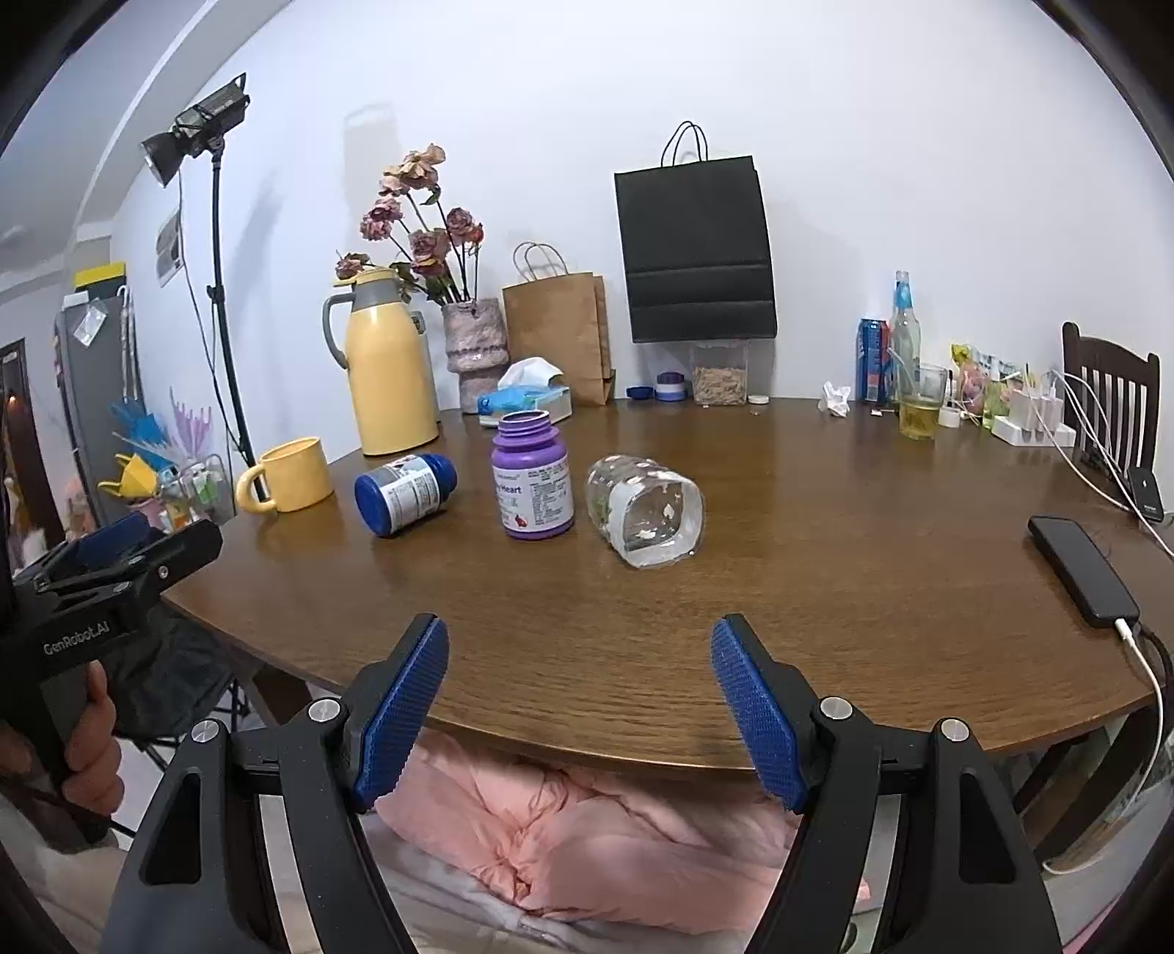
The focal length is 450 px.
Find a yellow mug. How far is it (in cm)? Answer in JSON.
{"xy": [295, 472], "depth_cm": 50.0}
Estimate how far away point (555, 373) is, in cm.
75.0
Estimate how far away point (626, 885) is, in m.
0.192
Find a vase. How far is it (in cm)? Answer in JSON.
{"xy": [475, 326], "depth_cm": 84.6}
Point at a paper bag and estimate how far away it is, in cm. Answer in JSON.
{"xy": [556, 316], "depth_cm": 84.6}
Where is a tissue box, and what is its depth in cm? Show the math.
Location: (503, 402)
Edges: (477, 408), (571, 402)
Span in the image = √((571 - 477)² + (408 - 402)²) = 94 px
Actual span ≈ 16.4 cm
Depth = focal length · actual span / span in the image = 450 · 16.4 / 94 = 78.5 cm
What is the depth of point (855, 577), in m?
0.272
